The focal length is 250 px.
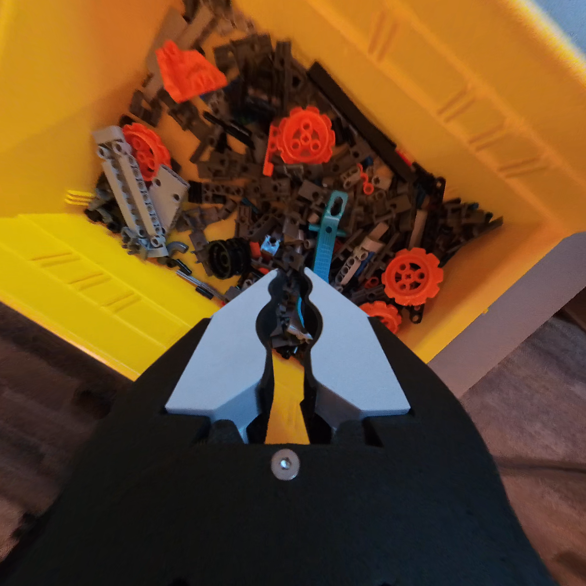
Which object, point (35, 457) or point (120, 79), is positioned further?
point (35, 457)

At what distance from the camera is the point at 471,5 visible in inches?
3.32

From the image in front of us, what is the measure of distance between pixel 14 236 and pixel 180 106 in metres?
0.134

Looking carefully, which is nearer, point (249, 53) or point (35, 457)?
point (249, 53)

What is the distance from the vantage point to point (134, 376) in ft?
0.432

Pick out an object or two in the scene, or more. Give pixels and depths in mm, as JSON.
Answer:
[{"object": "yellow bin", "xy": [412, 79], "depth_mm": 122}, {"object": "light grey beam assembly", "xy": [133, 190], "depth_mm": 176}, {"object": "black tyre", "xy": [226, 258], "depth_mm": 193}]

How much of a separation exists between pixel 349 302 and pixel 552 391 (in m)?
1.431

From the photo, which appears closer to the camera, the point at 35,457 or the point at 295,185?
the point at 295,185

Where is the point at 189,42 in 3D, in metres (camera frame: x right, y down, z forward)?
(-0.068, -0.164, 0.161)

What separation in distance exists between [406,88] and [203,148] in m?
0.138

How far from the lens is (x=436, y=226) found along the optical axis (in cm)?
17.4

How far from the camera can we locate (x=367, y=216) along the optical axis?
0.180m

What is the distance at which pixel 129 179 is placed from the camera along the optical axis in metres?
0.173

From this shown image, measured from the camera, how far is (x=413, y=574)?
0.123ft

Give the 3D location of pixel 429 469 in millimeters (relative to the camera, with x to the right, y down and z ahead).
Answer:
(29, 38, 52)

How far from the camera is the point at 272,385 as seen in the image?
0.078m

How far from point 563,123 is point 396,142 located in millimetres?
92

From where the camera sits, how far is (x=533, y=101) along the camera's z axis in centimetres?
9.7
